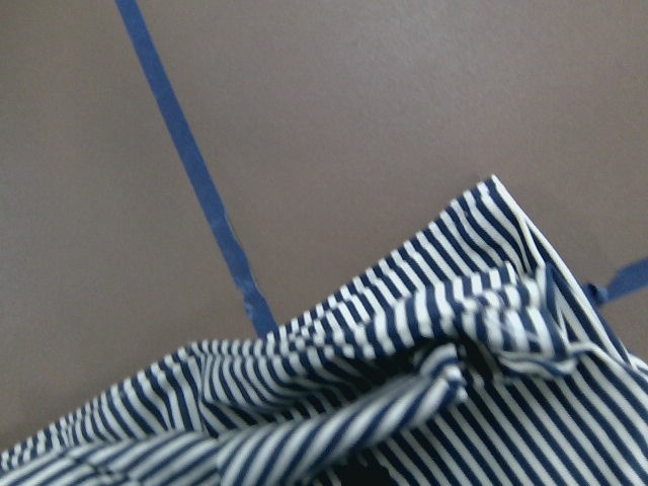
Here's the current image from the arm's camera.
**Distance between point column 472, row 215 and point column 414, row 71 please
a. 4.7 centimetres b. 3.2 centimetres c. 10.2 centimetres d. 6.9 centimetres**
d. 6.9 centimetres

**Point column 390, row 340 — depth?
a. 10.7 centimetres b. 16.2 centimetres**
b. 16.2 centimetres

**Of point column 414, row 71 and point column 552, row 391, which has the smaller depth?
a. point column 414, row 71 b. point column 552, row 391**
b. point column 552, row 391

**At what distance from the camera does point column 620, row 322 appear?
a. 36.9 centimetres b. 17.9 centimetres**
b. 17.9 centimetres

